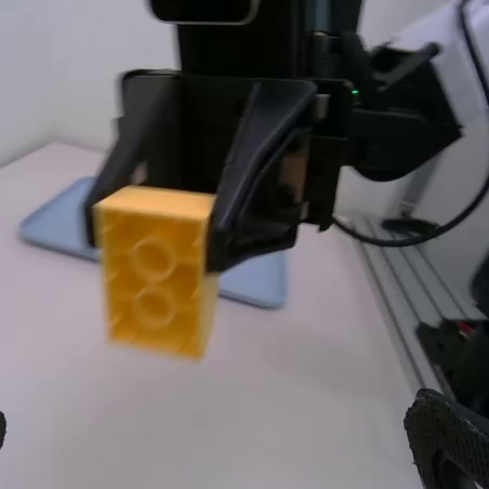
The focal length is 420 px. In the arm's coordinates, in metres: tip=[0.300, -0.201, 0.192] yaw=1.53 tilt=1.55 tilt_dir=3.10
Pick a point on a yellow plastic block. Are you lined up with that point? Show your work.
Yellow plastic block: pixel (162, 293)
Going straight down, the gripper lands: below the image
Error right in the image ≈ -0.013 m
Error up in the image ≈ 0.029 m
Image right, in the arm's axes = (cos(yaw), sin(yaw)) = (cos(1.53), sin(1.53)) = (0.041, 0.999)
Image up, in the arm's axes = (-sin(yaw), cos(yaw)) = (-0.999, 0.041)
Move = error right × image right + error up × image up = -0.013 × (0.041, 0.999) + 0.029 × (-0.999, 0.041) = (-0.030, -0.012) m
New position = tip + move = (0.300, -0.201) + (-0.030, -0.012) = (0.270, -0.213) m
Length of the move = √((-0.030)² + (-0.012)²) = 0.032 m
Lined up (within 0.02 m)? 0.032 ≥ 0.02, so no
